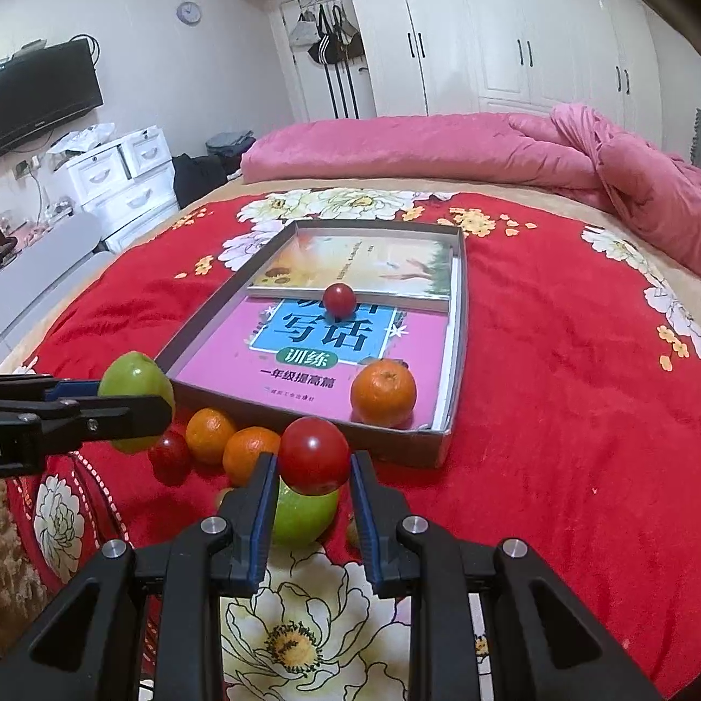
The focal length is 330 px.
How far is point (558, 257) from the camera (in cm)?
29.7
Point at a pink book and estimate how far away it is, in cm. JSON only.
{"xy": [281, 354], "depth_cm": 27.4}
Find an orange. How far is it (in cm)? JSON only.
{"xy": [248, 442], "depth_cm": 19.2}
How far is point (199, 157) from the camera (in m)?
1.457
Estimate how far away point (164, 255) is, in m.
0.479
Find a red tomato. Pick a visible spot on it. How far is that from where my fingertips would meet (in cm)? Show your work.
Where the fingertips would meet: at (318, 467), depth ~ 12.9 cm
Red tomato: at (314, 450), depth ~ 10.7 cm
Forward = object depth - fingertip depth = 10.7 - 12.9 = -2.2 cm
Right of the fingertips ~ -0.1 cm
Down from the fingertips ~ -1.2 cm
Straight-line distance = sqrt(forward**2 + right**2 + down**2) = sqrt((-2.2)**2 + (-0.1)**2 + (-1.2)**2) = 2.5 cm
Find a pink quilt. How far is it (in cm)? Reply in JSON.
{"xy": [514, 148], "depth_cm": 50.3}
